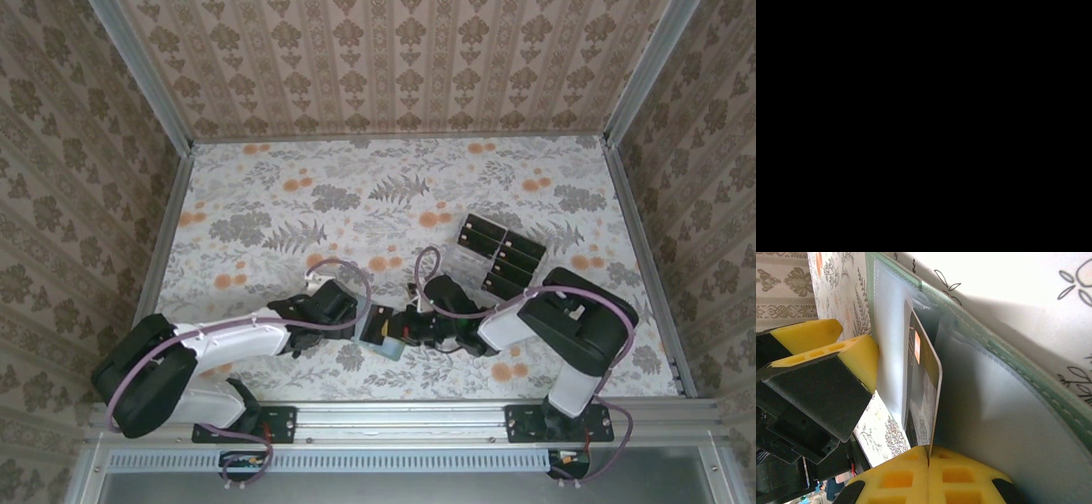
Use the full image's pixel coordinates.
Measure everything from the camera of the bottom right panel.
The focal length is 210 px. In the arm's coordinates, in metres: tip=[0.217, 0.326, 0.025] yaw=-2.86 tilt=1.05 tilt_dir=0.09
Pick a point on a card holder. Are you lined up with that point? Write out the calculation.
Card holder: at (1050, 396)
Going straight down, the gripper lands at: (947, 448)
Offset right in the picture ≈ 0.043 m
Offset up in the picture ≈ 0.041 m
Picture right, in the arm's axes = (cos(yaw), sin(yaw)) = (cos(-2.86), sin(-2.86)) = (-0.961, -0.278)
Picture up, in the arm's axes = (-sin(yaw), cos(yaw)) = (0.278, -0.961)
Move = offset right × picture right + offset up × picture up = 0.043 × (-0.961, -0.278) + 0.041 × (0.278, -0.961) = (-0.030, -0.051) m
New position = tip + move = (0.217, 0.326) + (-0.030, -0.051) = (0.187, 0.275) m
Length of the move = √((-0.030)² + (-0.051)²) = 0.059 m
Lined up (within 0.02 m)? 0.059 ≥ 0.02, so no
